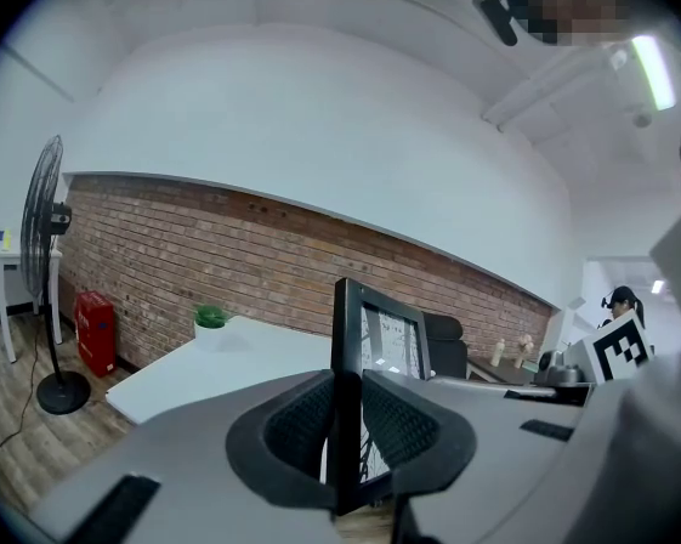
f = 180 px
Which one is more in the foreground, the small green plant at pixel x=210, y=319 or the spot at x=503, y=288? the small green plant at pixel x=210, y=319
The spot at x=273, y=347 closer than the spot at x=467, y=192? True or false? true
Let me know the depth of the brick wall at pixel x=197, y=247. around 929mm
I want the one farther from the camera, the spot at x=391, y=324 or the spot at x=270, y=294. the spot at x=270, y=294
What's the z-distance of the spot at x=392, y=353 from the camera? around 129mm
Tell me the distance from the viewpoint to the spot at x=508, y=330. around 1292mm
